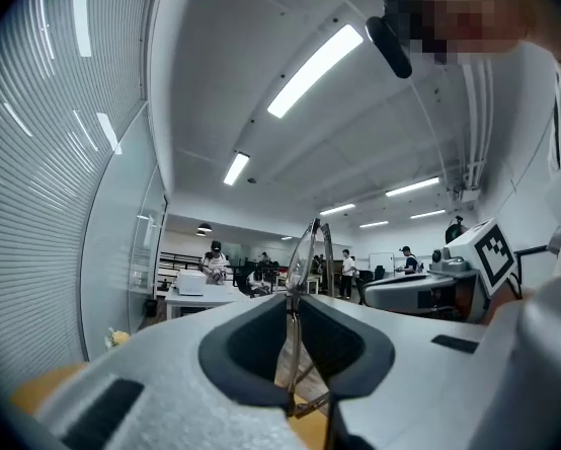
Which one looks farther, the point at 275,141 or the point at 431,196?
the point at 431,196

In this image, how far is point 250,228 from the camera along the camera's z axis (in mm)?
4734

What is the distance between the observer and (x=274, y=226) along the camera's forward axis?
5.109m

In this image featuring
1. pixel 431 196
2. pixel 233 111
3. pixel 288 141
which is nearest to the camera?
pixel 233 111

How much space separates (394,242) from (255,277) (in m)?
5.190

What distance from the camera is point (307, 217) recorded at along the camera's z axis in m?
5.769

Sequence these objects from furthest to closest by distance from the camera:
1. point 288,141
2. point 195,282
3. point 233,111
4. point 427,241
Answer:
point 427,241, point 288,141, point 233,111, point 195,282

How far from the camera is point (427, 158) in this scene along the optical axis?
251.0 cm

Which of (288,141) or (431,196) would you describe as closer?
(288,141)

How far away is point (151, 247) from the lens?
248.0cm

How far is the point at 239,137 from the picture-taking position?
2.983m

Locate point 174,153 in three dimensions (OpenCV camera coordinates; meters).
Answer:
(-2.025, -1.335, 2.439)

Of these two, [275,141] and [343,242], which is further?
[343,242]

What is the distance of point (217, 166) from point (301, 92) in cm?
312.5

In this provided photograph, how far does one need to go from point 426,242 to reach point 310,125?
19.581 feet

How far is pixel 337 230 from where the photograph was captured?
5533 millimetres

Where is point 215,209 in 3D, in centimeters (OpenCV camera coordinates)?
(-188.8, -44.6, 424.6)

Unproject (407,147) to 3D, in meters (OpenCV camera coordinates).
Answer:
(2.726, -1.673, 2.455)

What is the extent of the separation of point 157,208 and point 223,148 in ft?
6.120

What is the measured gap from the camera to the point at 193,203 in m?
3.953

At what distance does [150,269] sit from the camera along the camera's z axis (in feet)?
8.340

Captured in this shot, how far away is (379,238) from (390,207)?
1.315 m

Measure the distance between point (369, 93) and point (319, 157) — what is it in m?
1.811
